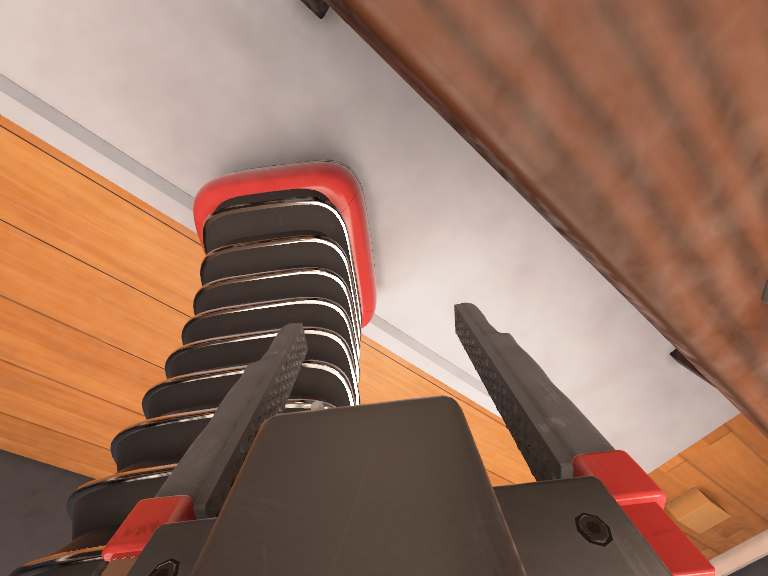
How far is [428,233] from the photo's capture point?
107.6cm

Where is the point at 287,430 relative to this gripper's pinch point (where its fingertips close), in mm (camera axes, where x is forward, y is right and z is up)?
(-123, -12, 1)

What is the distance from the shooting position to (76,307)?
1101 mm

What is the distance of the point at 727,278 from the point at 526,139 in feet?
0.962

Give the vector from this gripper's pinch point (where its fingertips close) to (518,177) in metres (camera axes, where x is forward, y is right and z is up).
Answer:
(0.118, 0.126, 0.123)

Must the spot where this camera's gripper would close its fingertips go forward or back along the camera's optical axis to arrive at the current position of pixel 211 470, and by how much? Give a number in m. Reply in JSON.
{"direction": "back", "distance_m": 0.088}

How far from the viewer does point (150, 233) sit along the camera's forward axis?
1.017 meters

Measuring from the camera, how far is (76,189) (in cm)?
94.5

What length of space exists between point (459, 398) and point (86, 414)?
1608 millimetres

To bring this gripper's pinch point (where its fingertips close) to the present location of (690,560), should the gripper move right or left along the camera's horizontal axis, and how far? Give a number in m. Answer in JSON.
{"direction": "right", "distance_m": 0.053}

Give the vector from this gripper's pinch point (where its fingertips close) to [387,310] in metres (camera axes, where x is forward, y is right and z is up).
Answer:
(1.023, 0.016, -0.065)

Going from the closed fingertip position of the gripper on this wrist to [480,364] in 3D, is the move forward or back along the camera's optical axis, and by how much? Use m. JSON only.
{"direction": "back", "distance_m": 0.041}

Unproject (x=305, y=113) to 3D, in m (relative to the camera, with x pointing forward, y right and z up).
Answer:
(0.894, -0.227, 0.504)

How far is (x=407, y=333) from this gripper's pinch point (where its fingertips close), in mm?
1091

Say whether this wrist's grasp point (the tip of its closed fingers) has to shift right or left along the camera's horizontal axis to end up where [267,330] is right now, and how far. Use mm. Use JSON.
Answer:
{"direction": "left", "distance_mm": 201}

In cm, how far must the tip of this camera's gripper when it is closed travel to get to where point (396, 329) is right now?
106.9

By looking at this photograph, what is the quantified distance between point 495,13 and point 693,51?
0.549 feet

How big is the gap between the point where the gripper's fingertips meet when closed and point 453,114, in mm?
202

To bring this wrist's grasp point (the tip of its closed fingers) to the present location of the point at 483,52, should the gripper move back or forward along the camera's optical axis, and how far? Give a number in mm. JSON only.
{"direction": "forward", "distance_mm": 68}

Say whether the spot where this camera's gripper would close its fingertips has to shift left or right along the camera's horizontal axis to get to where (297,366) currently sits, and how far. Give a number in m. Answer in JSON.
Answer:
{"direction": "left", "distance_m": 0.039}
